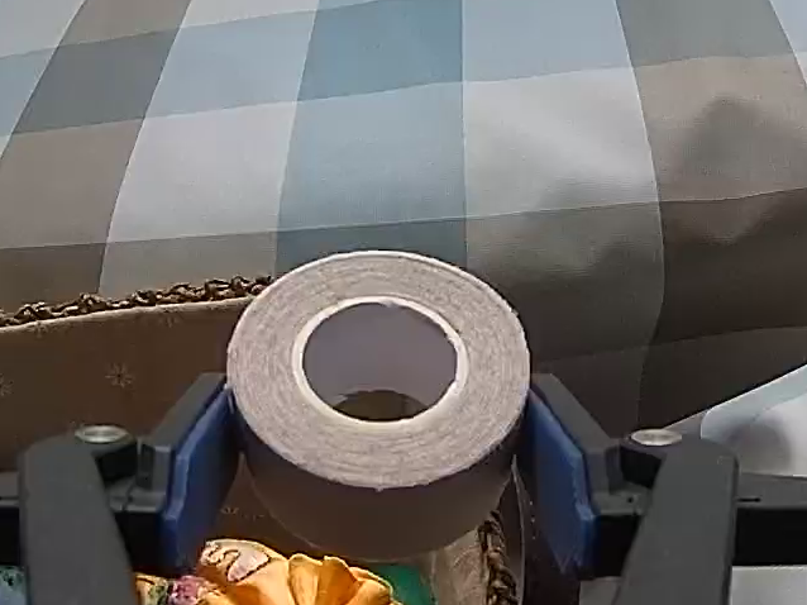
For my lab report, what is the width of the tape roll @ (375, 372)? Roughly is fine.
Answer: The tape roll @ (375, 372): about 4 centimetres.
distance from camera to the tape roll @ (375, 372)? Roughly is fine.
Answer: Looks like 15 centimetres.
